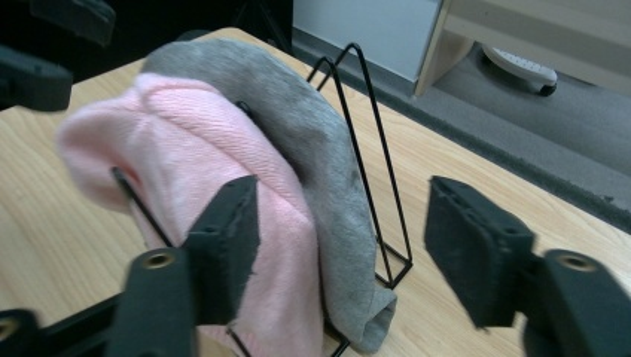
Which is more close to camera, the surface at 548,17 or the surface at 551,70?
the surface at 548,17

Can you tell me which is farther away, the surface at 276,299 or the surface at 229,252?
the surface at 276,299

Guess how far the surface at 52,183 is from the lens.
342 millimeters

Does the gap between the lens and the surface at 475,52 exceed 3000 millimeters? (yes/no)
no

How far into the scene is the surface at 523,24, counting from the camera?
1076 millimeters

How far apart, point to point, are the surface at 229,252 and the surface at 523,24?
1345 millimeters

